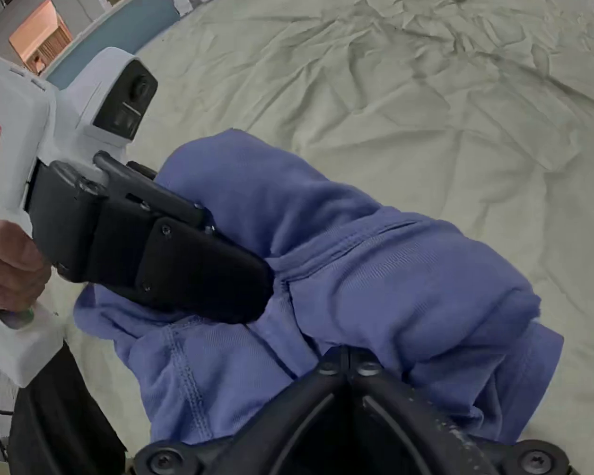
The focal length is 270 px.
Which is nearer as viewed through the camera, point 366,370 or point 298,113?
point 366,370

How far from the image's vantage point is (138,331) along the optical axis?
4.73 inches

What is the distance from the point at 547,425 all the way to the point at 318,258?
5.62 inches

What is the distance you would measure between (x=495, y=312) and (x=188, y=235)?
12.0 cm

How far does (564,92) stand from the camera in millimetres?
130

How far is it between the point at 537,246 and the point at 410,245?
87 mm

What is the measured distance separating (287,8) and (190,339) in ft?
1.558

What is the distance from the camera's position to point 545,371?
0.070 m

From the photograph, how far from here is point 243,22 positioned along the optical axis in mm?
361

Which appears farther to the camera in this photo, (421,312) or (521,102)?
(521,102)

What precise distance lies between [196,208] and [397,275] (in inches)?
3.55

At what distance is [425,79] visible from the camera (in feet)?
0.584

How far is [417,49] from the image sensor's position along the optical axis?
199 millimetres

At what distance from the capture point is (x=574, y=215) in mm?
99

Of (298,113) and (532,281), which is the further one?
(298,113)

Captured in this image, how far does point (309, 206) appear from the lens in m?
0.110

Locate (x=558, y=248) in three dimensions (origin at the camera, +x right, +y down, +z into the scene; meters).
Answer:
(0.142, 0.007, 0.098)

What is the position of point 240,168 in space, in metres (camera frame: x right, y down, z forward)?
(-0.026, -0.031, 0.119)

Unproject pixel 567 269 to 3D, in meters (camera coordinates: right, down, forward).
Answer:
(0.144, 0.019, 0.092)

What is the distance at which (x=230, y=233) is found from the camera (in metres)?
0.123

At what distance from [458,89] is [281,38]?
0.233m
